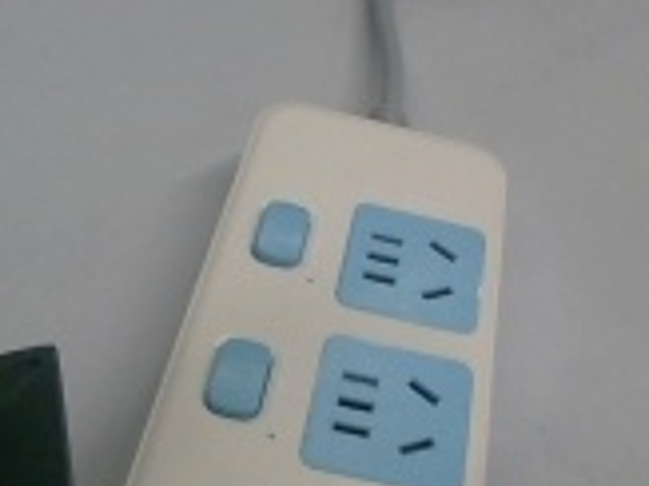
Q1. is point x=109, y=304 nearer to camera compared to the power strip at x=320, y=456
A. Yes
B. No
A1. B

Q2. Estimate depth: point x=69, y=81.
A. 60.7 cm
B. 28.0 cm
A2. B

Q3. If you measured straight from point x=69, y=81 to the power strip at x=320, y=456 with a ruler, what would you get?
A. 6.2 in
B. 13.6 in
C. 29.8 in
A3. A

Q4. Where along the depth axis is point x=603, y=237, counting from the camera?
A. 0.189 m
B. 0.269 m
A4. B

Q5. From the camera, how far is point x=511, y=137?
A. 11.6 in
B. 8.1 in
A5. A

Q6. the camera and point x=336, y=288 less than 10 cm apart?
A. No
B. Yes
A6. A

